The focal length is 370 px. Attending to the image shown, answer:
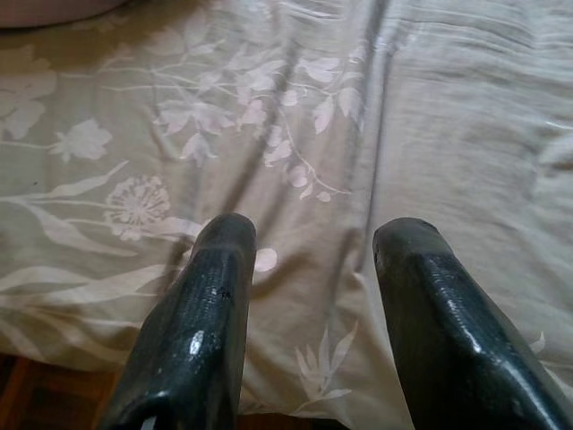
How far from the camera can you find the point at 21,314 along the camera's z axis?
28.2cm

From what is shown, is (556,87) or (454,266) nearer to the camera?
(454,266)

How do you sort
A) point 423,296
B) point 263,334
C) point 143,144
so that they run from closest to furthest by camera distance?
point 423,296, point 263,334, point 143,144

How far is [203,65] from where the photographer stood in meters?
0.342

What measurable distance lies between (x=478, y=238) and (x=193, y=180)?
0.232 m

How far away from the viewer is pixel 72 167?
307mm

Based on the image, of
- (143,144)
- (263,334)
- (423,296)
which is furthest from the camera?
(143,144)

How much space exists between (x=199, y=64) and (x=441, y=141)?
9.24 inches

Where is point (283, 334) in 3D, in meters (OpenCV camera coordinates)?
(-0.003, 0.087, 0.262)

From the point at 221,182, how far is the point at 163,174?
0.165 feet

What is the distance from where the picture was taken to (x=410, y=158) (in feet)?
1.003

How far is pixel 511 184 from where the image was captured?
0.296 metres

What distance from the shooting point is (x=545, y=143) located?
12.19 inches

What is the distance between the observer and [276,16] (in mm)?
361

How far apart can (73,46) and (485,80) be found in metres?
0.398

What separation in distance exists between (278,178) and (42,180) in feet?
0.658

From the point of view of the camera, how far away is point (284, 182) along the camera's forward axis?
0.294m

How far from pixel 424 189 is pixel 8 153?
0.358 m

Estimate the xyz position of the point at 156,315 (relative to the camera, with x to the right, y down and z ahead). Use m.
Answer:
(-0.023, 0.018, 0.063)

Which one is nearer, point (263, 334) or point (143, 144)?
point (263, 334)

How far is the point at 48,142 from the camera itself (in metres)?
0.316

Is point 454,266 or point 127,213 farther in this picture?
point 127,213

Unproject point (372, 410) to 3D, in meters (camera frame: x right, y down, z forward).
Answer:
(0.064, 0.146, 0.266)
